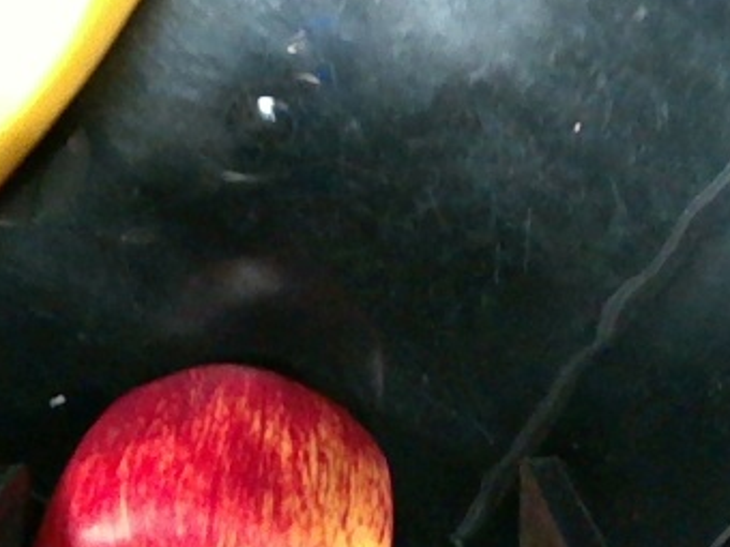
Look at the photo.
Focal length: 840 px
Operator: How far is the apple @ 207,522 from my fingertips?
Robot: The fingertips are 27 millimeters from the apple @ 207,522.
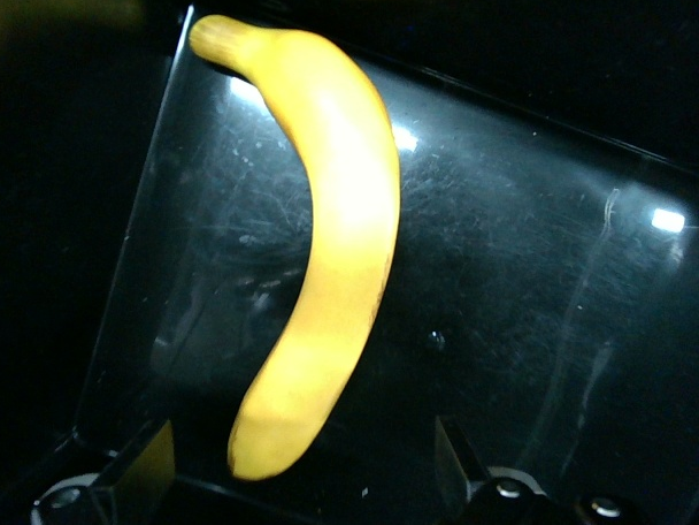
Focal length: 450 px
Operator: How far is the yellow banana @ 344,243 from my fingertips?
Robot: The fingertips are 69 millimeters from the yellow banana @ 344,243.
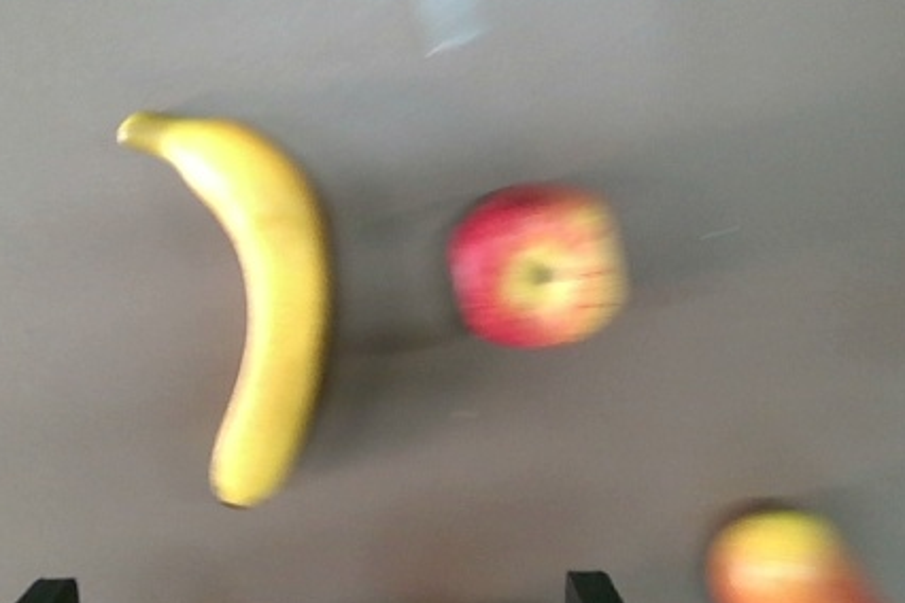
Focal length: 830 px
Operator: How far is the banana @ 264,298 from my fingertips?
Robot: The fingertips are 211 millimeters from the banana @ 264,298.
